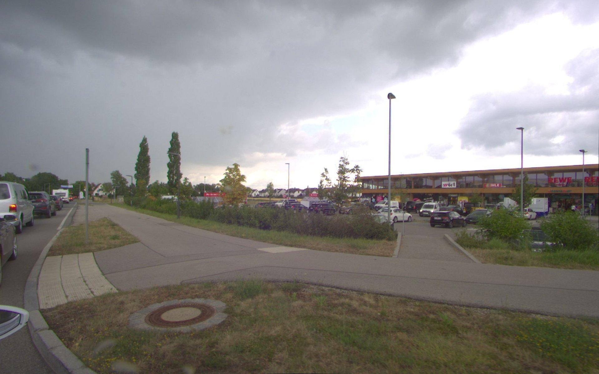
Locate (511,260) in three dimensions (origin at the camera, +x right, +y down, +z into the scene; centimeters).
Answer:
(482, 148, 699)

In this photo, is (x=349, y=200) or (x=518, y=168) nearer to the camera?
(x=349, y=200)

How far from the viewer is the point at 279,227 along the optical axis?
1675 cm

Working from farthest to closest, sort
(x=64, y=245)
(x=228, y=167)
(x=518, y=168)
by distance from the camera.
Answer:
1. (x=518, y=168)
2. (x=228, y=167)
3. (x=64, y=245)

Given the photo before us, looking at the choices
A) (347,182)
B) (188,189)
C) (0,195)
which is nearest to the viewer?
(0,195)

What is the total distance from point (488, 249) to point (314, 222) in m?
6.80

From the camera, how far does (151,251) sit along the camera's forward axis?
7.64m

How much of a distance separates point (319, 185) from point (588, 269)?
4168 cm

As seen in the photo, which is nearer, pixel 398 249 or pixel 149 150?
pixel 398 249

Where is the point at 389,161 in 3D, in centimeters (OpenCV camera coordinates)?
(519, -171, 1766)

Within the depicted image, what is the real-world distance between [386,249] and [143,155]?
78.8 metres

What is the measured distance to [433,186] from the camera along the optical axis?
3000 inches

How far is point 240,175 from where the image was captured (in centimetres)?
2648

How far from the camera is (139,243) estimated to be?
8.88 metres

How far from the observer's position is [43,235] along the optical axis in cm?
1092

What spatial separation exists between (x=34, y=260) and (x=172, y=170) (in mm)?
74906

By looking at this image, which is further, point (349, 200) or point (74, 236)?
point (349, 200)

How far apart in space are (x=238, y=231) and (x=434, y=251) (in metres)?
7.01

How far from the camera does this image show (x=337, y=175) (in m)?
15.1

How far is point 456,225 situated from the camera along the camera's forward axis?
28.9m

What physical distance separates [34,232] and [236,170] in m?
15.7

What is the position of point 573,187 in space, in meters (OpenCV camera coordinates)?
(43.16, -0.81, 48.26)

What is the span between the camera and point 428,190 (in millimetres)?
67964
